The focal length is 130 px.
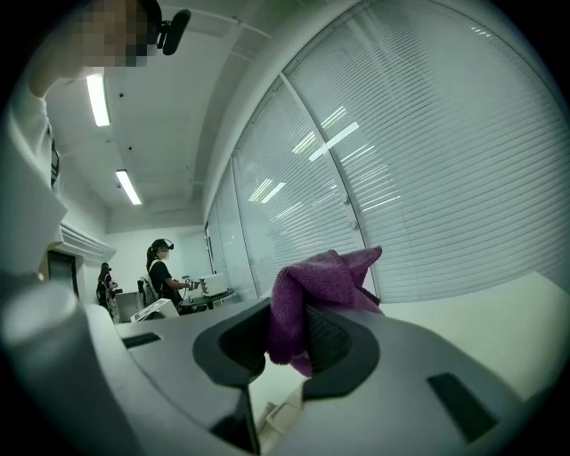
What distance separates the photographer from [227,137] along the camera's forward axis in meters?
1.687

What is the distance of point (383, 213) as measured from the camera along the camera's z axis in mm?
423

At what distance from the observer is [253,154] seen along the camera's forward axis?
1.139m

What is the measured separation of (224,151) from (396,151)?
2.134m

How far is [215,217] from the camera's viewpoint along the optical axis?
264.2cm

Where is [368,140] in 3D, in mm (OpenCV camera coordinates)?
(319, -343, 420)

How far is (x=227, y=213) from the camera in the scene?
182.7 centimetres

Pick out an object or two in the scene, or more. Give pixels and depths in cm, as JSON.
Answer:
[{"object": "cloth", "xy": [316, 289], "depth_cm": 8.9}, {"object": "distant desk", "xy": [210, 299], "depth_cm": 150.4}]

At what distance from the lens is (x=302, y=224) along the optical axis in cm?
73.3

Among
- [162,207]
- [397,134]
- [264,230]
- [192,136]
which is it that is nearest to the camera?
[397,134]

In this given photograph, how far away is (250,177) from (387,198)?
1.117 meters

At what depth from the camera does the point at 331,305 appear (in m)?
0.082

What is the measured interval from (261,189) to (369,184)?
80.6cm

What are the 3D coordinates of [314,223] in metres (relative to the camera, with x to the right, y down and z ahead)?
(0.144, -0.027, 0.665)

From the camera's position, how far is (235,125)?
142.6 centimetres

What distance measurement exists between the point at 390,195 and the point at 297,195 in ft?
1.540

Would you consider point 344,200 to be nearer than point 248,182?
Yes

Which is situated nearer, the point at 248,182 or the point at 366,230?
the point at 366,230
